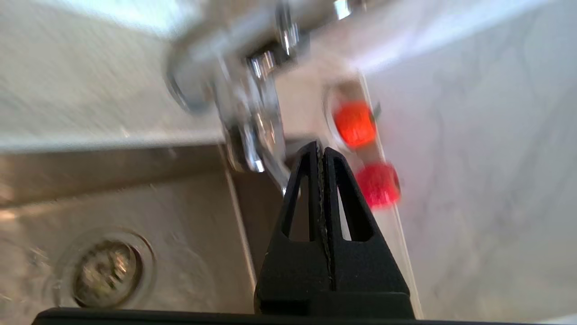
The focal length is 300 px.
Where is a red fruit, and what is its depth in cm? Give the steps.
Position in the image: (377, 184)
Opposite edges: (370, 163), (389, 207)
Size in the image = √((389 − 370)² + (207 − 163)²) = 48 px
Actual size ≈ 7.9 cm
Distance from the camera = focal length × actual size ÷ size in the image = 300 × 7.9 ÷ 48 = 49.4 cm
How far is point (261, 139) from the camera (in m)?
0.225
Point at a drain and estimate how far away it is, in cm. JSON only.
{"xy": [105, 272], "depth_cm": 37.1}
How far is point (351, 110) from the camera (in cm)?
49.1
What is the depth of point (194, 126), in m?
0.256
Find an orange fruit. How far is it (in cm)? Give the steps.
Position in the image: (355, 124)
Opposite edges: (347, 101), (363, 148)
Size in the image = √((363 − 347)² + (148 − 101)²) = 50 px
Actual size ≈ 8.3 cm
Distance from the camera = focal length × actual size ÷ size in the image = 300 × 8.3 ÷ 50 = 49.8 cm
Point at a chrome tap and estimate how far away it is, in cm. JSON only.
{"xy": [252, 118], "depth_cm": 22.1}
